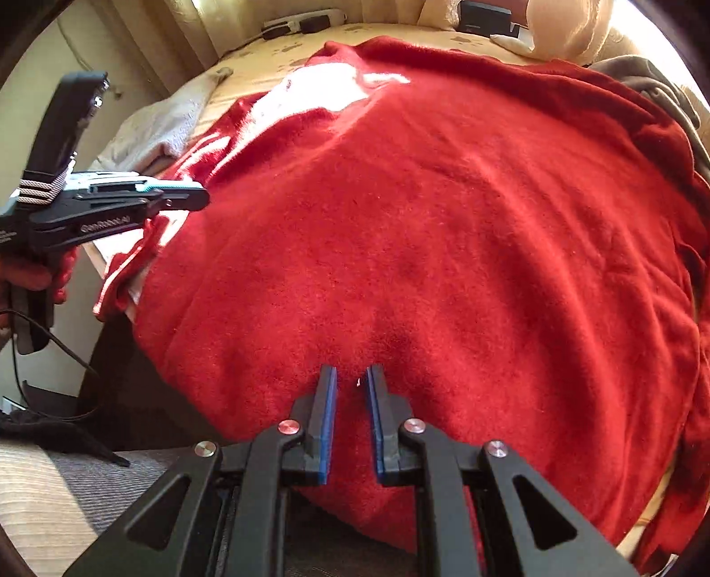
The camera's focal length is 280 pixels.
Depth check: is the surface at (152, 302) in front of the surface at (483, 277) from the camera's point of view?
no
Estimate how far from the lens the surface at (495, 322) is. Report lengths in meters. Use a full sentence.
The estimated depth of the surface at (495, 322) from the camera is 0.132 meters.
What's the camera's distance to the surface at (345, 349)? Report lengths in meters. Use a full sentence.
The range from the camera to the surface at (345, 349) is 0.135 meters.
Any idea how far the surface at (345, 349) is from the surface at (508, 389)? Report lengths in meters. Use a full sentence.
From the surface at (345, 349) to the surface at (508, 389) it is 0.086 meters.
Give me the depth of the surface at (272, 528). Report lengths in meters. Use a full sentence.
Relative to the camera, the surface at (272, 528) sits at a depth of 0.039 meters.
